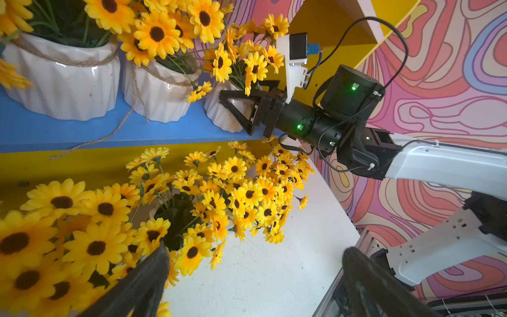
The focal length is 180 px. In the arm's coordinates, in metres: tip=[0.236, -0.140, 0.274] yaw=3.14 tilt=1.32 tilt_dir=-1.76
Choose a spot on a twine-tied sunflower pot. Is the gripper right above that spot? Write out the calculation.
Twine-tied sunflower pot: at (73, 75)
Spot straight below the gripper: (148, 312)
Offset right in the picture: about -0.157 m
Offset up in the picture: about 0.131 m
Picture right, in the arm's axes = (cos(yaw), sin(yaw)) = (cos(3.14), sin(3.14)) = (-1.000, 0.002)
Picture up, in the arm's axes = (-sin(yaw), cos(yaw)) = (-0.002, -1.000)
Move = offset right * picture right + offset up * picture up = -0.157 * (-1.000, 0.002) + 0.131 * (-0.002, -1.000) = (0.157, -0.131) m
Goal = tip + move = (0.236, -0.140) + (0.157, -0.131) = (0.393, -0.271) m
Length of the move = sqrt(0.157^2 + (-0.131)^2) = 0.204 m
Lined up (within 0.02 m)? 0.204 >= 0.02, so no
